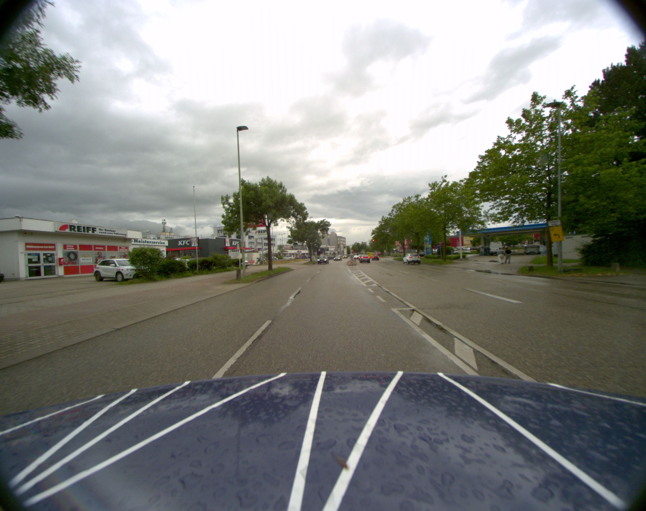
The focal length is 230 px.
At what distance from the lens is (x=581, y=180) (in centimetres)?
1284

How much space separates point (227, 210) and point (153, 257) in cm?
585

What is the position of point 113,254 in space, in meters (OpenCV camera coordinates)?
(-22.28, -0.40, 23.93)

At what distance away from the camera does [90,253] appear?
2183 centimetres

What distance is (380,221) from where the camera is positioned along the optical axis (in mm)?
54889

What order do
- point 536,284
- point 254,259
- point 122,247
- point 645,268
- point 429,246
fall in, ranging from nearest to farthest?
point 536,284
point 645,268
point 122,247
point 254,259
point 429,246

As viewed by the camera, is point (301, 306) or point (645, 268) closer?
point (301, 306)

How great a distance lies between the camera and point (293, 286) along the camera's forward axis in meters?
13.0

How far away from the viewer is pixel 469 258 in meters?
39.8

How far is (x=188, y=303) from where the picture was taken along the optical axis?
853 centimetres

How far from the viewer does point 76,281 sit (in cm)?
1670

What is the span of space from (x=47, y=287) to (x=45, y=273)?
7881 millimetres

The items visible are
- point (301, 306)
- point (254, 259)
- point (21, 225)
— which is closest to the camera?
point (301, 306)

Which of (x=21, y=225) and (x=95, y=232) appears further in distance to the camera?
(x=95, y=232)

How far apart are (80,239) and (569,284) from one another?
36410 mm

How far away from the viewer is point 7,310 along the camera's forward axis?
25.2ft

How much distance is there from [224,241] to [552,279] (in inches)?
2141

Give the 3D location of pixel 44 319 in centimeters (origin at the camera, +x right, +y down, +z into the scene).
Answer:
(-780, 171, 633)

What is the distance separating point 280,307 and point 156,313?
379 centimetres

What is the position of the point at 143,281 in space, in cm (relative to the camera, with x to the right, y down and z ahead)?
(-1160, 152, 1454)

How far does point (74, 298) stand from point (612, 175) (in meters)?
25.4

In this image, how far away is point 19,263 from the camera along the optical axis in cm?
1715

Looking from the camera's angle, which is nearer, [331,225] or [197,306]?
[197,306]
